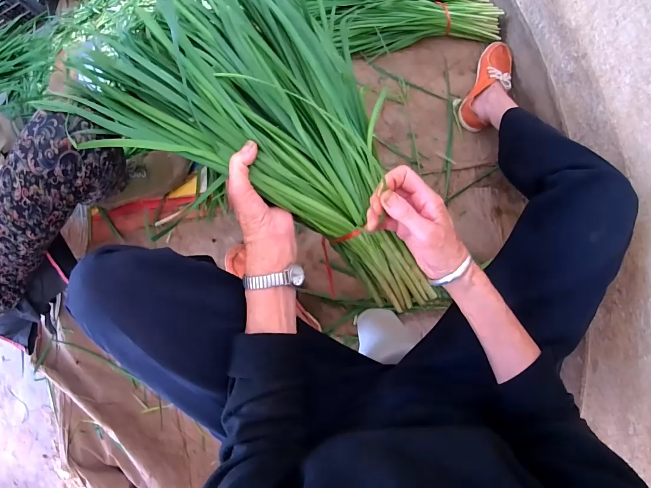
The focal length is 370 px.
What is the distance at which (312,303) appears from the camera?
718 millimetres

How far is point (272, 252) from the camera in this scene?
1.218 feet

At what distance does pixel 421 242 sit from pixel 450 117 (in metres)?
0.501

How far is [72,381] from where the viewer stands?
658 millimetres

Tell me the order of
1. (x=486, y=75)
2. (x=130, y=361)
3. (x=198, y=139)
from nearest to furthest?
(x=130, y=361) → (x=198, y=139) → (x=486, y=75)

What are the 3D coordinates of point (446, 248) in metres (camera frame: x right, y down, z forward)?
(0.119, 0.003, 0.344)

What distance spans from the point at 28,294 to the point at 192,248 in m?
0.352

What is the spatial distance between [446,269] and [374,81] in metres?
0.540

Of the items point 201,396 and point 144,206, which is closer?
point 201,396

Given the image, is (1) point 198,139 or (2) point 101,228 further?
(2) point 101,228

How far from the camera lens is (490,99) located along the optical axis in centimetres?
62.7

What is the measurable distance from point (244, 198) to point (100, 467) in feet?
2.439

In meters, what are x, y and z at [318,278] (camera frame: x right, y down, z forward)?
(-0.014, 0.068, 0.731)

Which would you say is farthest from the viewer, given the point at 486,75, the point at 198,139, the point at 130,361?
the point at 486,75

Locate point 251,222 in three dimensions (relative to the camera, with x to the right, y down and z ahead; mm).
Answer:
(-76, -22, 371)

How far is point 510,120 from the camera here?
22.81 inches

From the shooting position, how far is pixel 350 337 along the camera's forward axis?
2.370ft

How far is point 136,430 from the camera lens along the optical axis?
2.133 ft

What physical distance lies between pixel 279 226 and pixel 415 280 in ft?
0.595

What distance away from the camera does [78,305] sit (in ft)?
0.972

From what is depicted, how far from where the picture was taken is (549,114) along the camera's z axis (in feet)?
2.104

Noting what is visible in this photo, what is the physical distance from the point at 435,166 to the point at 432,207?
413 millimetres

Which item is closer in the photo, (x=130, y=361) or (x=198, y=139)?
(x=130, y=361)
